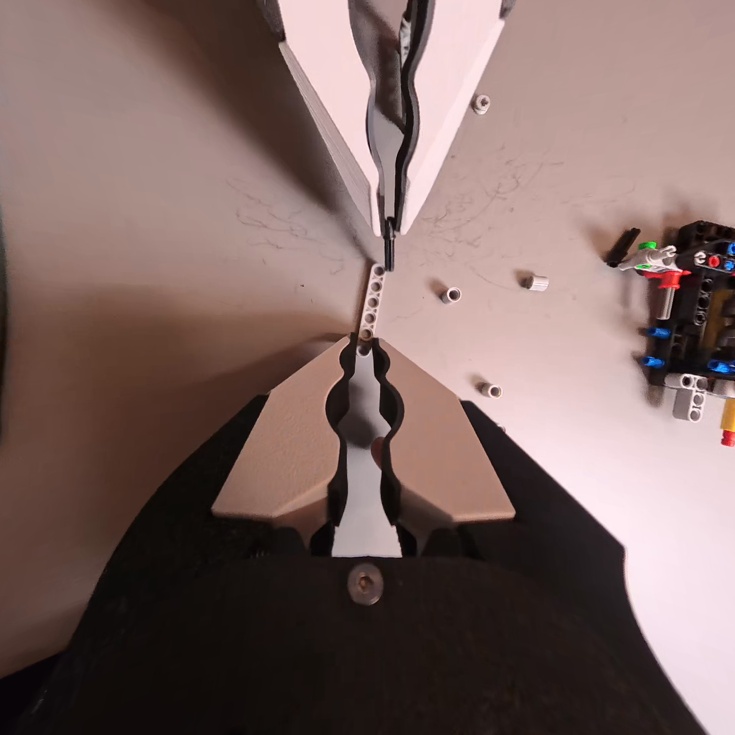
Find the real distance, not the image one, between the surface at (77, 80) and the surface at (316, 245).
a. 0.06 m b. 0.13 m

b

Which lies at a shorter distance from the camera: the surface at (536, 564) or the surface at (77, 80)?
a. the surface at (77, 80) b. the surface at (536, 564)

b

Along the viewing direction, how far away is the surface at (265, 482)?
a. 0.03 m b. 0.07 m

b

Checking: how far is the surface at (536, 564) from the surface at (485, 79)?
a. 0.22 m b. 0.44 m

a

